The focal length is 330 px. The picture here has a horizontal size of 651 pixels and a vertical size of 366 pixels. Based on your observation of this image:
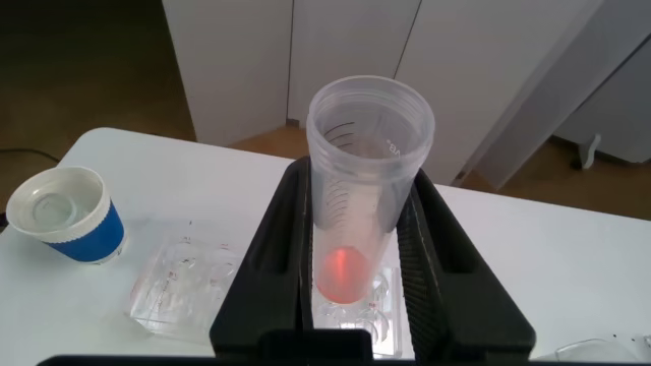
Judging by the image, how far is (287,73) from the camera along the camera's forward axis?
1286mm

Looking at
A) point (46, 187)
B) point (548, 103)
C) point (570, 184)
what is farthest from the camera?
point (570, 184)

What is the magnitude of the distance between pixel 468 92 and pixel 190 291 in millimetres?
994

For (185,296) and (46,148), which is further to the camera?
(46,148)

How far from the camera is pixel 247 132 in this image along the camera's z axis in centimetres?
140.3

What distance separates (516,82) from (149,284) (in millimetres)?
983

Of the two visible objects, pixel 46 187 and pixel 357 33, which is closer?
pixel 46 187

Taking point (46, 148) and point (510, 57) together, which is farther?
point (46, 148)

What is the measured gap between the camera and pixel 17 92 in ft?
4.975

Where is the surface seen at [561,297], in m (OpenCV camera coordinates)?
(0.297, 0.142, 0.399)

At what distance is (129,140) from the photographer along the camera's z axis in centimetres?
46.5

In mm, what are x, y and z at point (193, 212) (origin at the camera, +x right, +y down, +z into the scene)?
(-158, 39, 411)

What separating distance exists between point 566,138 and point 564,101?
646 millimetres

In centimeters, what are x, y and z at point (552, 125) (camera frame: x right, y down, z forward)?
(81.1, -19.5, 113.4)

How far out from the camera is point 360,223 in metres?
0.103

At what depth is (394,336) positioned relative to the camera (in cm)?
33.4

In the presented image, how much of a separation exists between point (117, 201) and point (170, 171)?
0.073 m

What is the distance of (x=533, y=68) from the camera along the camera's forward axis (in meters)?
0.844

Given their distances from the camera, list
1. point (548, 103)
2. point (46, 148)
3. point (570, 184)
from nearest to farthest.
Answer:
point (548, 103)
point (46, 148)
point (570, 184)

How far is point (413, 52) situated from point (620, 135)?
1.129 meters

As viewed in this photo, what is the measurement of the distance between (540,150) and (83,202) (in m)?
1.826

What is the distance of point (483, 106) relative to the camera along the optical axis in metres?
0.997

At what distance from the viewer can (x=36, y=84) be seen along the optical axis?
1555 mm
